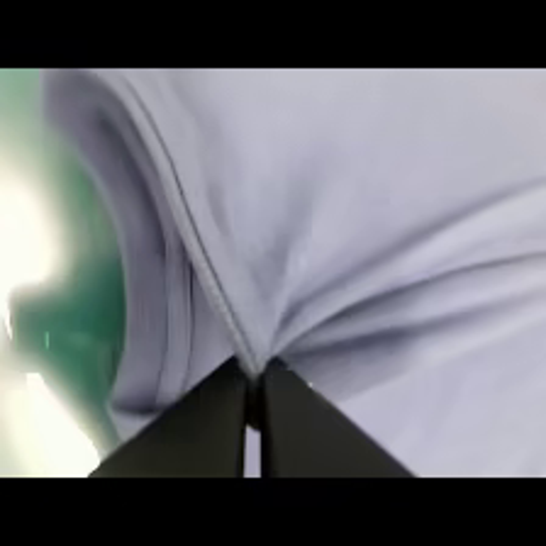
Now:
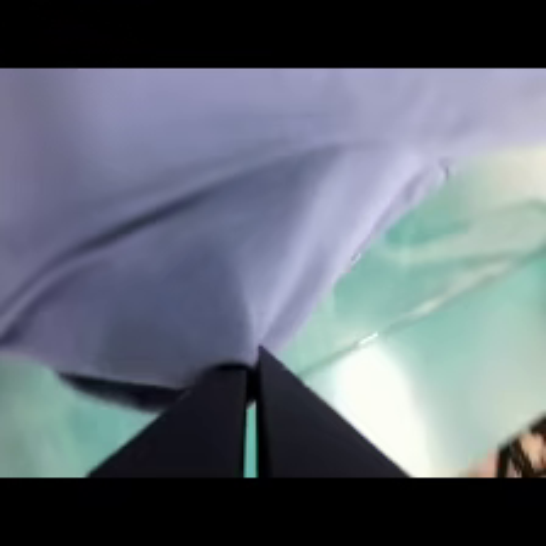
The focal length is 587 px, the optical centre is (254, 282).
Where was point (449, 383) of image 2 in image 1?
out of view
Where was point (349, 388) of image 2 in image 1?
out of view
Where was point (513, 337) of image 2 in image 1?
out of view
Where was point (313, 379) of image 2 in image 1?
out of view
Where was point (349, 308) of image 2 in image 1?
out of view
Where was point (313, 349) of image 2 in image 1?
out of view
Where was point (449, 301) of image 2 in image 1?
out of view
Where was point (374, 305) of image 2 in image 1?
out of view
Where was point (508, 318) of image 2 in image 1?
out of view
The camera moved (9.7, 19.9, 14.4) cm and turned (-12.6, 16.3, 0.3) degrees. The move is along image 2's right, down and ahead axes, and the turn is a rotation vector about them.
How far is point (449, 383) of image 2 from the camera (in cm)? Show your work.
Match in image 1: out of view, so can't triangulate
Depth by eye ~ 47.3 cm
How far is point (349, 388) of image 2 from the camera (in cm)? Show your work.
Match in image 1: out of view, so can't triangulate
Depth by eye ~ 41.1 cm
